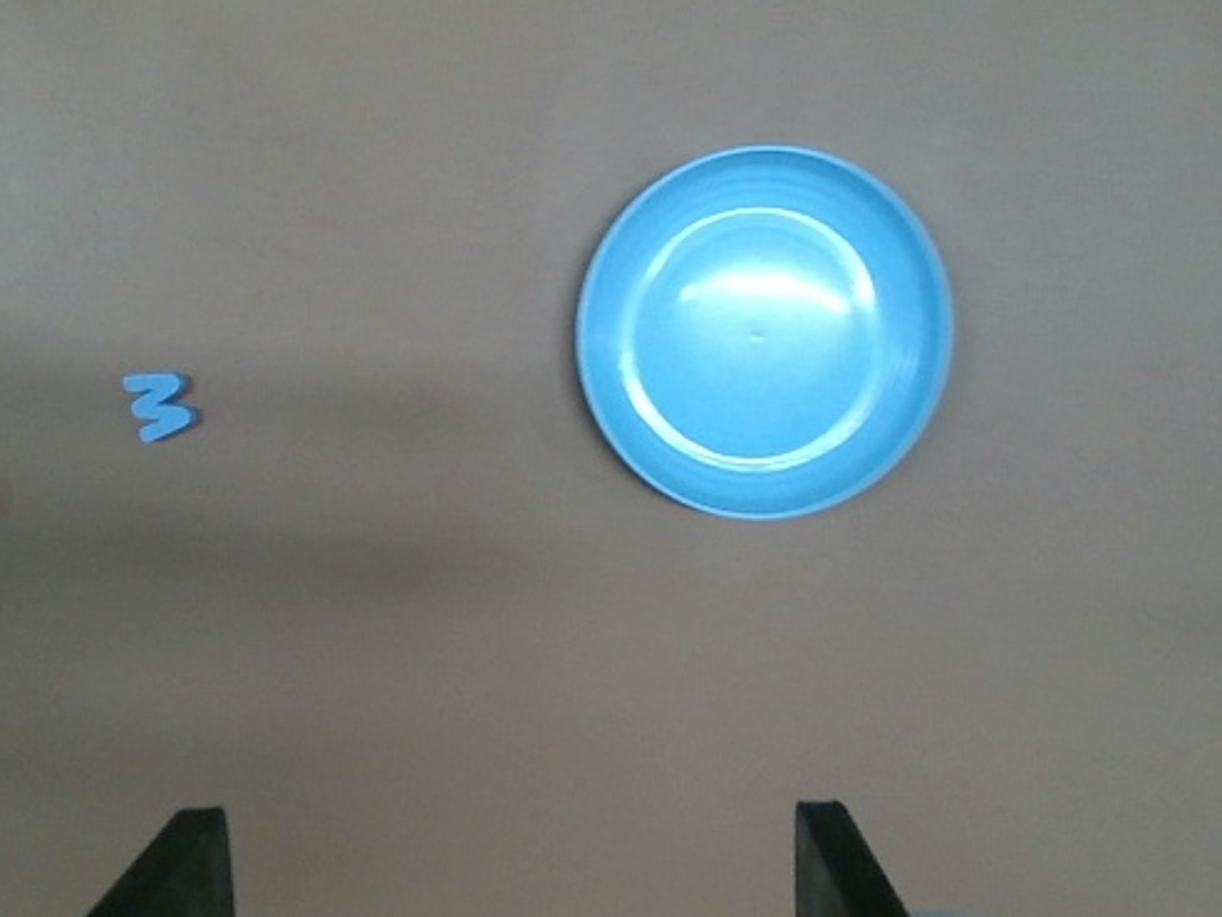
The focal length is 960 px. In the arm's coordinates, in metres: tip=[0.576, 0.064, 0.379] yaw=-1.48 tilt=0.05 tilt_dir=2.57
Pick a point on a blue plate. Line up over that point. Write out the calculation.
Blue plate: at (764, 333)
Going straight down, the gripper lands at: (573, 465)
Gap right in the picture ≈ 0.107 m
Gap up in the picture ≈ 0.074 m
Picture right, in the arm's axes = (cos(yaw), sin(yaw)) = (cos(-1.48), sin(-1.48)) = (0.091, -0.996)
Picture up, in the arm's axes = (-sin(yaw), cos(yaw)) = (0.996, 0.091)
Move = gap right × picture right + gap up × picture up = 0.107 × (0.091, -0.996) + 0.074 × (0.996, 0.091) = (0.083, -0.100) m
Target = tip + move = (0.576, 0.064) + (0.083, -0.100) = (0.659, -0.036) m
Distance to move = √(0.083² + (-0.100)²) = 0.130 m
Lined up before the move (within 0.02 m)? 0.130 ≥ 0.02, so no
